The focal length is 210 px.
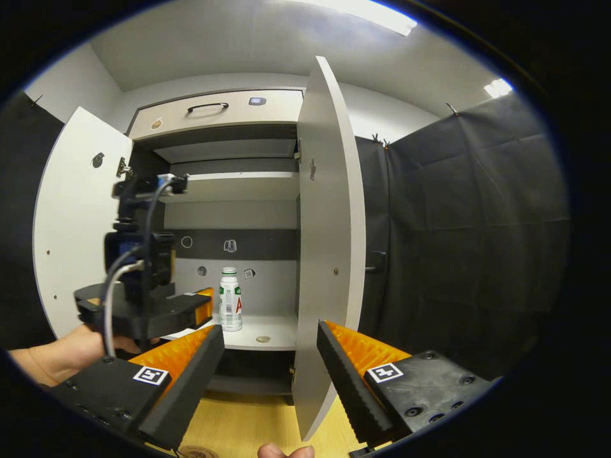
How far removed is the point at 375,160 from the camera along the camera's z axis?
1140mm

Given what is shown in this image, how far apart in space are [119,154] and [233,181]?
32.9 cm

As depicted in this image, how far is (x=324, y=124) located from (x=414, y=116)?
6.038 feet

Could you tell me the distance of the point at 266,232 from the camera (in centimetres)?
71.3

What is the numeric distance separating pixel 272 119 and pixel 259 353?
31.75 inches

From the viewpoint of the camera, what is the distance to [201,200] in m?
0.646

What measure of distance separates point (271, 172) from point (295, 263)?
0.397 metres

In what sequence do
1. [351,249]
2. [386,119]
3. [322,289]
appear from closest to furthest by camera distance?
[351,249] → [322,289] → [386,119]

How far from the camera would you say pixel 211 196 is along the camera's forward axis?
2.002 feet

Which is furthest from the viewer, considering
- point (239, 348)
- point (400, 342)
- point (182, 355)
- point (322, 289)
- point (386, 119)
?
point (386, 119)

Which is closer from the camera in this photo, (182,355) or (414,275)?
(182,355)

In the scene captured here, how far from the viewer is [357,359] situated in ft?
0.287

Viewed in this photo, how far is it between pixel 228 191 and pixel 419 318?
1101mm

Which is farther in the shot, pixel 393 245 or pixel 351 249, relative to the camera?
pixel 393 245

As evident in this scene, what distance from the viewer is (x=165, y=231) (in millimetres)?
638

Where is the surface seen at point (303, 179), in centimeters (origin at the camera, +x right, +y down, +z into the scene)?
(-0.2, -11.2, 39.8)

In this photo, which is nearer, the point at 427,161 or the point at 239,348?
the point at 239,348

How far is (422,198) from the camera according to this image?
37.48 inches

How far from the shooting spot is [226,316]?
1.526 feet

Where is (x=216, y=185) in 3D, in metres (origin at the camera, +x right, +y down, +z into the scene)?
(-0.229, -0.132, 0.484)

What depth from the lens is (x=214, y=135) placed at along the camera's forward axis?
0.452 metres

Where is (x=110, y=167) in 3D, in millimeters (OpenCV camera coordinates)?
(-447, -176, 291)

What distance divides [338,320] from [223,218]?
0.619 meters
